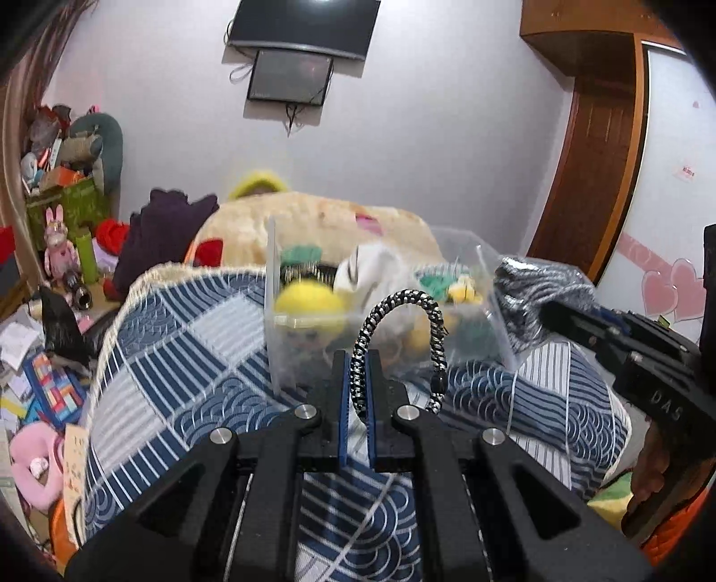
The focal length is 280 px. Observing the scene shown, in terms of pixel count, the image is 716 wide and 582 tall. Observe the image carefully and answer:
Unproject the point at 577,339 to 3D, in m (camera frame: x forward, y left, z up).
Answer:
(0.111, -0.117, -0.026)

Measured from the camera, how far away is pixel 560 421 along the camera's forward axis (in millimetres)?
184

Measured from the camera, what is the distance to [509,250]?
6.893 ft

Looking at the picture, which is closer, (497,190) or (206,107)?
(206,107)

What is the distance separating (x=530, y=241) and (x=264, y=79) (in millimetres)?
2278

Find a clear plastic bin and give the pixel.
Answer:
[275,317]

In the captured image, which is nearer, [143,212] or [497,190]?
[143,212]

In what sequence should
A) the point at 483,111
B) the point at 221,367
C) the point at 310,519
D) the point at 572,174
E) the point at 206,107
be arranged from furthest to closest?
the point at 572,174 → the point at 483,111 → the point at 206,107 → the point at 221,367 → the point at 310,519

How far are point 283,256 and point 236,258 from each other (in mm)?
321

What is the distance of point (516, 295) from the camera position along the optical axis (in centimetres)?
13.9

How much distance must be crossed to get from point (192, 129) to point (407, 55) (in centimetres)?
123.6

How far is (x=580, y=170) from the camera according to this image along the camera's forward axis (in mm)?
1434

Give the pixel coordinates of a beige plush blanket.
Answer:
(336, 220)

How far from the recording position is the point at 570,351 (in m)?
0.252

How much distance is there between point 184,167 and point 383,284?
1.520 m

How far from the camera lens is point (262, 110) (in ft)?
3.722

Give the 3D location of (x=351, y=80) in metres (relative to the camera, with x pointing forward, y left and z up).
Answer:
(1.152, 0.034, 1.105)

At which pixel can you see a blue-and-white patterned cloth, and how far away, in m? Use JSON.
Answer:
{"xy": [179, 358], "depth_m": 0.192}

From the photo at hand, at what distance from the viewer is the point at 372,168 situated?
4.815 ft

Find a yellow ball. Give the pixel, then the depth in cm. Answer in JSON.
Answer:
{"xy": [309, 300], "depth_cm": 16.6}

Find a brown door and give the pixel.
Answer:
[591, 179]

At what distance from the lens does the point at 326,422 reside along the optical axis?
0.076 meters
